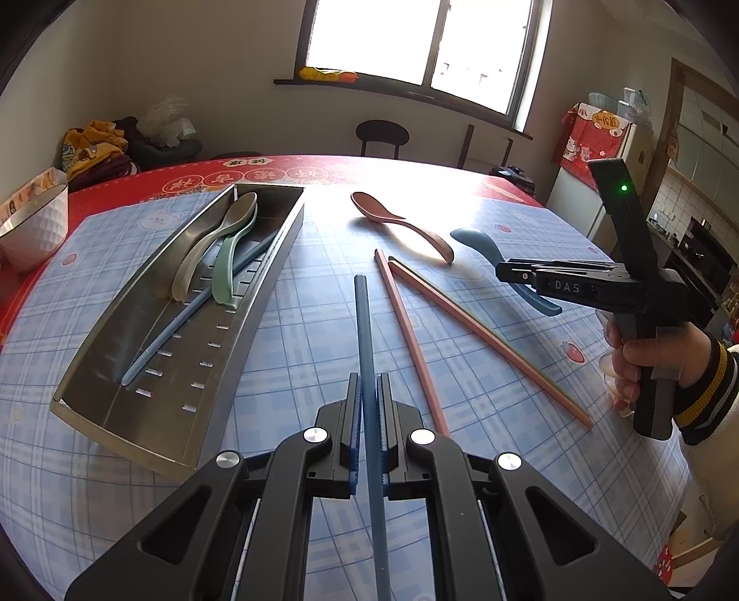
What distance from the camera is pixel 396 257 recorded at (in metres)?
0.261

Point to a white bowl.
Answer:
[33,222]

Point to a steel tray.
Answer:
(273, 273)

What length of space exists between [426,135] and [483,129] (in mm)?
388

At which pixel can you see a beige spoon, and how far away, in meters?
(203, 244), 0.205 meters

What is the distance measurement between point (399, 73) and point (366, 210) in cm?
135.6

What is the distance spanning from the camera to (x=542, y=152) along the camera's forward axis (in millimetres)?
1487

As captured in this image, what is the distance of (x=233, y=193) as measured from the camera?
27.3 cm

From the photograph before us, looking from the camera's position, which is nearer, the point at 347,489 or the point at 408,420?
the point at 347,489

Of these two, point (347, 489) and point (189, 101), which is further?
point (189, 101)

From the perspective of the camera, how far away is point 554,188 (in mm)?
1532

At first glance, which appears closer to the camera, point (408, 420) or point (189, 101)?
point (408, 420)

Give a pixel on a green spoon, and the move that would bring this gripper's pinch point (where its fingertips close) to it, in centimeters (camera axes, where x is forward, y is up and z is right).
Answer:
(223, 271), offset (6.3, 6.2, -10.7)

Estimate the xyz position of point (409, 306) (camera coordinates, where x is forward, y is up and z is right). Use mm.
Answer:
(225, 1, 34)

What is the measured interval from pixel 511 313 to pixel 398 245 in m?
0.135

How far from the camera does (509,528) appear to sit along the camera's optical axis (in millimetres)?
46

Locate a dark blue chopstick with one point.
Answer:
(363, 324)

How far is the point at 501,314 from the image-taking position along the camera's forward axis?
0.776ft

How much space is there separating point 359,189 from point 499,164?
155.7 centimetres

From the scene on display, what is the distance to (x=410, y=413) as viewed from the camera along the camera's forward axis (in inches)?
3.62

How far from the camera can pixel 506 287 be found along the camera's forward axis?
27.2 centimetres

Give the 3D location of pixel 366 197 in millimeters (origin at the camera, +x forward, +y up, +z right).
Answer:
(336, 137, -2)
